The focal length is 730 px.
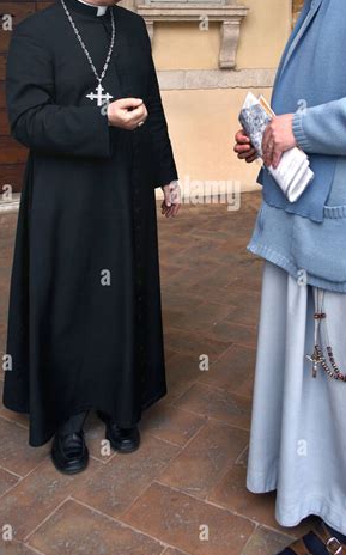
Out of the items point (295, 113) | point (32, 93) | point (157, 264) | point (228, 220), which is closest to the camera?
point (295, 113)

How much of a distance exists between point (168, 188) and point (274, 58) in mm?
5225

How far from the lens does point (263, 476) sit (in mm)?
2442

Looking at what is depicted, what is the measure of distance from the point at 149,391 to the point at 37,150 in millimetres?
1086

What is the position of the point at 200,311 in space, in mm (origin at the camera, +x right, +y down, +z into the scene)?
(169, 206, 4497)

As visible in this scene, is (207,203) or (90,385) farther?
(207,203)

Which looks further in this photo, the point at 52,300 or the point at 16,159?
the point at 16,159

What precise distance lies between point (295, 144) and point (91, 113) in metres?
0.82

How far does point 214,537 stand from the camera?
2440mm

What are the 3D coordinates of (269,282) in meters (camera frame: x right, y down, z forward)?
(0.30, 0.02, 2.25)

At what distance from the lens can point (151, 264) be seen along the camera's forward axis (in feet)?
9.58

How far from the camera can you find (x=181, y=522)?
2.53 metres

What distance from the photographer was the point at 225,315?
175 inches

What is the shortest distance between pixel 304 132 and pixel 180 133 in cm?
574

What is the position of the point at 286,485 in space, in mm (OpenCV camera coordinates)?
(342, 621, 2236)

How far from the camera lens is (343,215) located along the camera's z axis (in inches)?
76.4

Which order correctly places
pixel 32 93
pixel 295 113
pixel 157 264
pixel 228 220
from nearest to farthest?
pixel 295 113 → pixel 32 93 → pixel 157 264 → pixel 228 220

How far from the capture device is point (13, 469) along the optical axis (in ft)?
9.42

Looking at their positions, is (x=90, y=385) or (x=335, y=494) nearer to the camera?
(x=335, y=494)

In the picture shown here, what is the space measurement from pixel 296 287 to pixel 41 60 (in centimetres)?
122

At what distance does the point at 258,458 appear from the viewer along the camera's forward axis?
241cm

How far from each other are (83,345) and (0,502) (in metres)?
0.62

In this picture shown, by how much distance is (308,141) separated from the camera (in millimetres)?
1898
